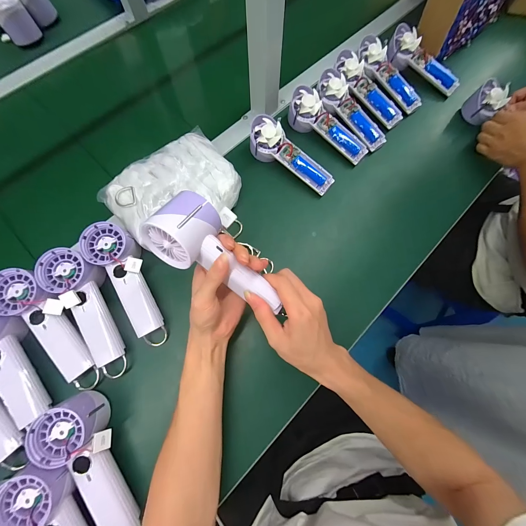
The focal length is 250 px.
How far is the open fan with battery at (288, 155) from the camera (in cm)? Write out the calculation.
Endpoints: (253, 120), (323, 194)
True size ≈ 18.9 cm
Size in pixels = √((323 − 253)² + (194 − 120)²) = 102 px
Depth = focal length × true size ÷ size in pixels = 250 × 18.9 ÷ 102 = 46.3 cm
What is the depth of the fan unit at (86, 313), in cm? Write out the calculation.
Endpoints: (44, 253), (127, 369)
True size ≈ 20.6 cm
Size in pixels = √((127 − 44)² + (369 − 253)²) = 143 px
Depth = focal length × true size ÷ size in pixels = 250 × 20.6 ÷ 143 = 36.0 cm
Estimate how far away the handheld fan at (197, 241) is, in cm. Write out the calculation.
Endpoints: (166, 203), (277, 314)
True size ≈ 17.4 cm
Size in pixels = √((277 − 166)² + (314 − 203)²) = 157 px
Depth = focal length × true size ÷ size in pixels = 250 × 17.4 ÷ 157 = 27.7 cm
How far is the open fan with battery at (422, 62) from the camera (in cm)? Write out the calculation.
Endpoints: (395, 29), (450, 95)
True size ≈ 18.7 cm
Size in pixels = √((450 − 395)² + (95 − 29)²) = 86 px
Depth = focal length × true size ÷ size in pixels = 250 × 18.7 ÷ 86 = 54.4 cm
